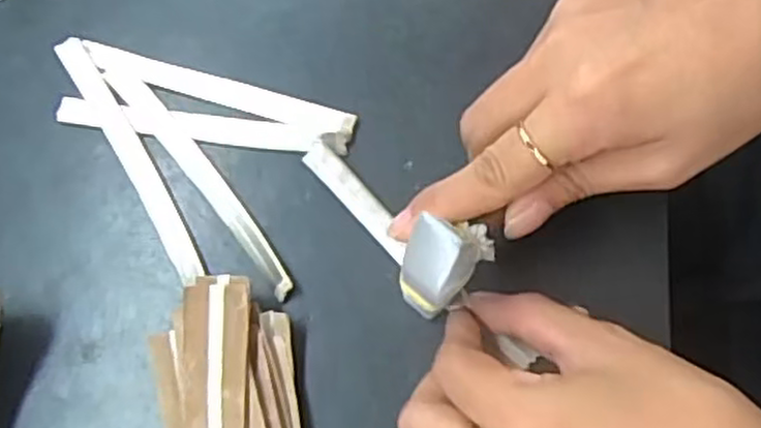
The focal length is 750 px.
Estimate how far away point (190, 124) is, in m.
0.312
